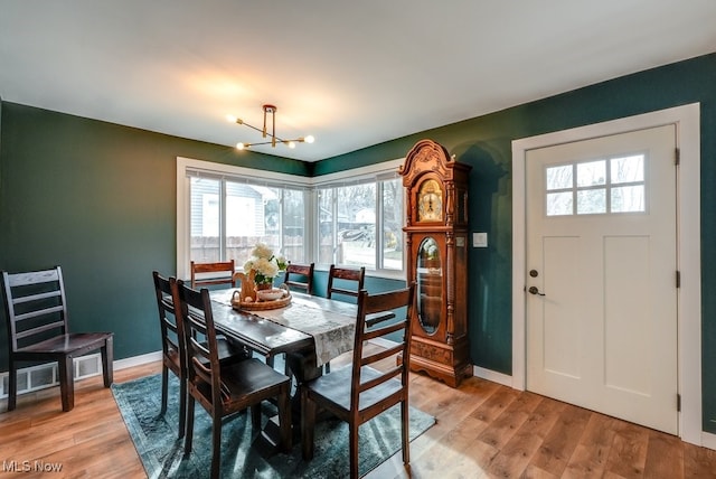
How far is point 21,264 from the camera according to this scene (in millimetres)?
2699

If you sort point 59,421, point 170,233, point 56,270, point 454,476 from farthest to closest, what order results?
1. point 170,233
2. point 56,270
3. point 59,421
4. point 454,476

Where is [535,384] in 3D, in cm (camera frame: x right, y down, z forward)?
(146, 119, 267)

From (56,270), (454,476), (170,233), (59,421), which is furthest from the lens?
(170,233)

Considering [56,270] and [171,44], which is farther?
[56,270]

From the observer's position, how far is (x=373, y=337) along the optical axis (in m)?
1.62

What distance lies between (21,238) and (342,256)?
3.11 m

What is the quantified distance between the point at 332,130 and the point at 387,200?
3.35 feet

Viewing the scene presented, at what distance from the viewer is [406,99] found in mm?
2627

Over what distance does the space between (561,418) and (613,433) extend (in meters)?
0.29

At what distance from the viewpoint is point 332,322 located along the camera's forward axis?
201 centimetres

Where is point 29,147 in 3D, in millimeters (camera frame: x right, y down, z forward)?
(-2751, -773, 2723)

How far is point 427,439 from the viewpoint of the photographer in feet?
6.73

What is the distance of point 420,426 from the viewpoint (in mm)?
2176

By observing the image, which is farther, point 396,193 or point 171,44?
point 396,193

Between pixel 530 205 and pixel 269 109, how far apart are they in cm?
234

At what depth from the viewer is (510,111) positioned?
279 centimetres

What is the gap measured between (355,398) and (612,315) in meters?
2.00

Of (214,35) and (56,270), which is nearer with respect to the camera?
(214,35)

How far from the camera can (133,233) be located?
3.23m

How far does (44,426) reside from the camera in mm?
2180

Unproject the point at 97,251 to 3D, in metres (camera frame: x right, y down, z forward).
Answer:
(-2.43, 0.11, 3.03)

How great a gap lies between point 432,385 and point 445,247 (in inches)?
47.1
